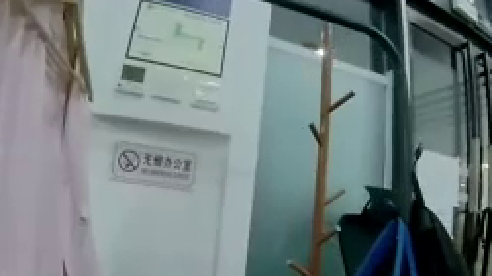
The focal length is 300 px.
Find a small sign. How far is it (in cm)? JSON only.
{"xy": [155, 167], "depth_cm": 85.8}
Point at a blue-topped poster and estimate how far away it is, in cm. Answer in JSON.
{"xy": [183, 0], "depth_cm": 87.8}
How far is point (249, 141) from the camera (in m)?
0.948
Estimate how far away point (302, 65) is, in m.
1.456
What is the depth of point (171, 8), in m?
0.865
